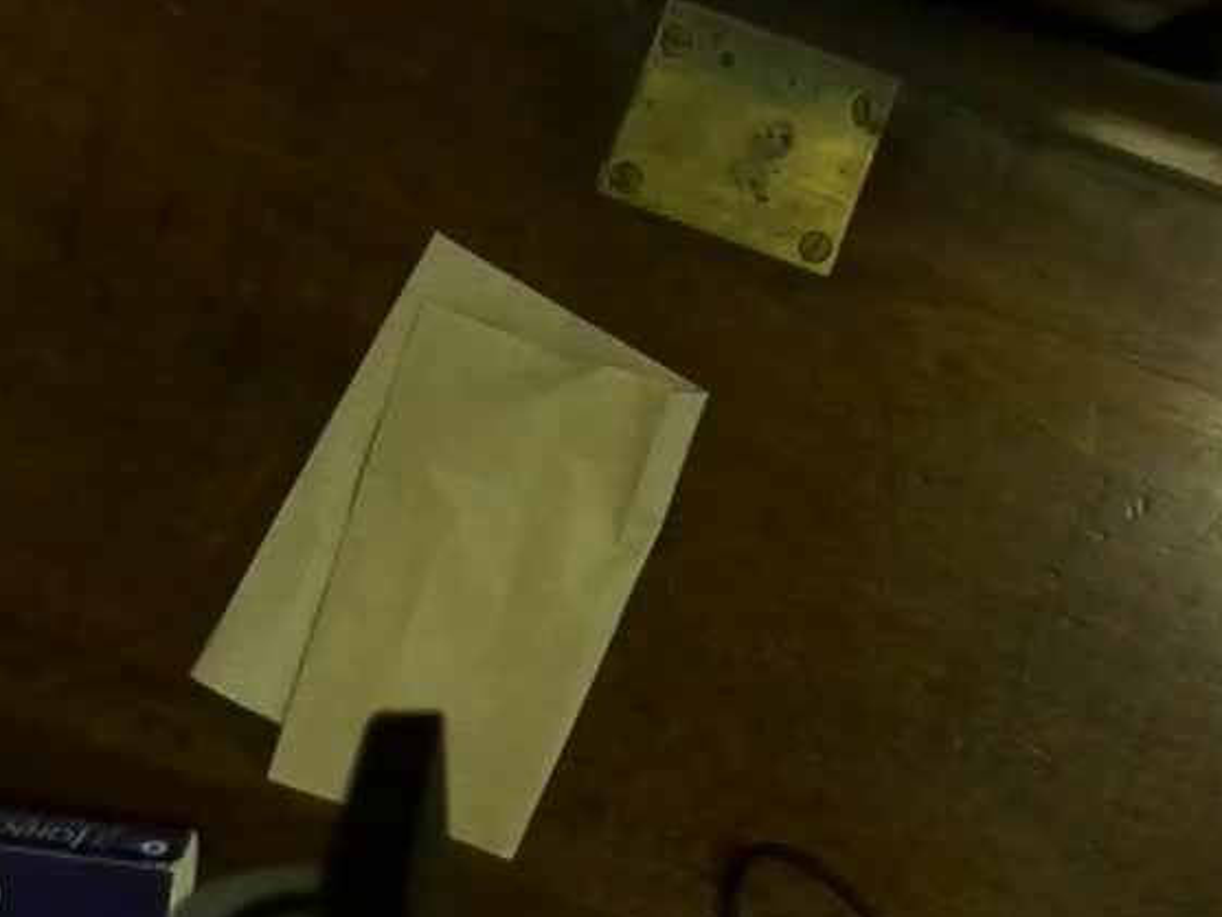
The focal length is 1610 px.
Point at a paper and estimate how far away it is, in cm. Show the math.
Pixel: (464, 529)
Endpoints: (334, 796), (589, 325)
Size in the image = sqrt((589 - 334)^2 + (796 - 325)^2) = 536 px
Actual size: about 17.7 cm
Distance from the camera = focal length * actual size / size in the image = 1610 * 17.7 / 536 = 53.2 cm
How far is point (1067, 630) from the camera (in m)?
0.536
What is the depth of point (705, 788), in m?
0.540
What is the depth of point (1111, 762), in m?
0.542
